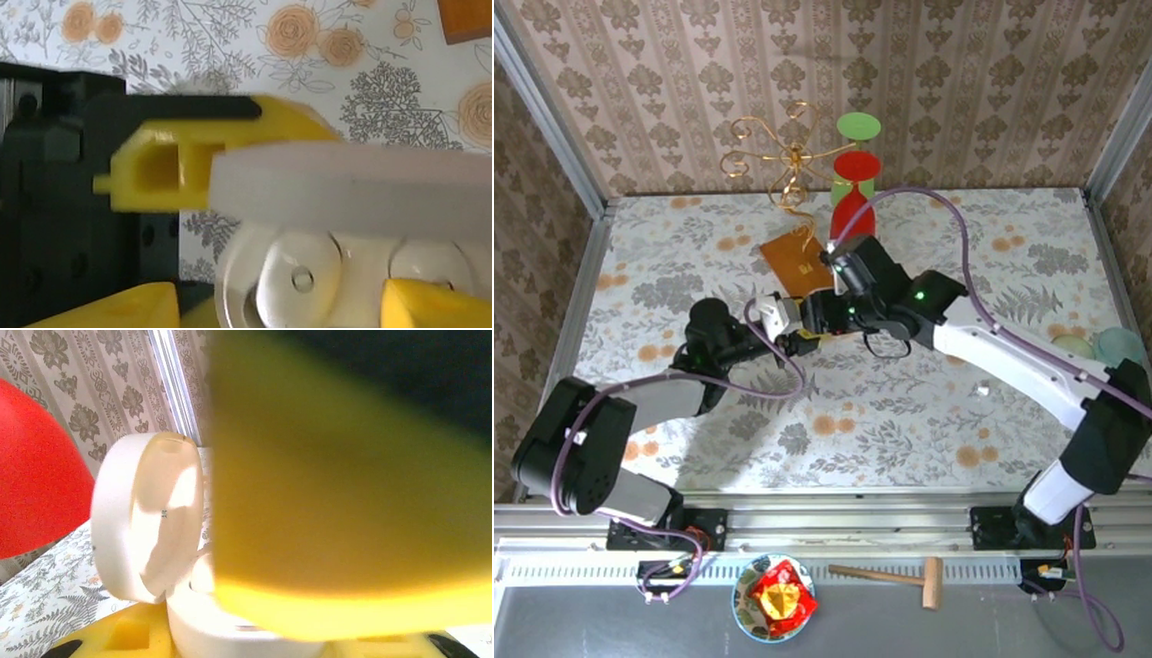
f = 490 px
Which horizontal and vertical shift centers the end effector on the case near (356, 313)? -> 1.5cm to the right, then 0.3cm down.
